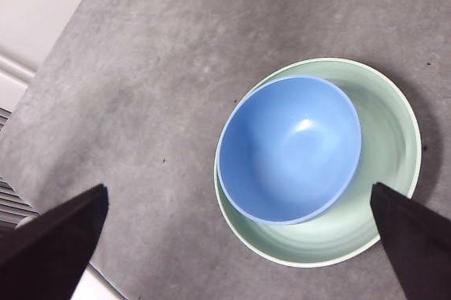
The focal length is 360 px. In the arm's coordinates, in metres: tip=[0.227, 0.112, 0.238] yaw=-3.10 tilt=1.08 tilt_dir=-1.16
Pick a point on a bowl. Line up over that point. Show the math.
Bowl: at (290, 143)
Where the gripper would land: (395, 281)
Error right in the picture: about -0.070 m
Error up in the picture: about 0.131 m
Picture right, in the arm's axes = (cos(yaw), sin(yaw)) = (cos(-3.10), sin(-3.10)) = (-0.999, -0.042)
Picture up, in the arm's axes = (-sin(yaw), cos(yaw)) = (0.042, -0.999)
Move = error right * picture right + error up * picture up = -0.070 * (-0.999, -0.042) + 0.131 * (0.042, -0.999) = (0.075, -0.128) m
New position = tip + move = (0.227, 0.112) + (0.075, -0.128) = (0.302, -0.016) m
Distance to move = sqrt(0.075^2 + (-0.128)^2) = 0.148 m
Lined up before moving (within 0.02 m)? 0.148 >= 0.02, so no
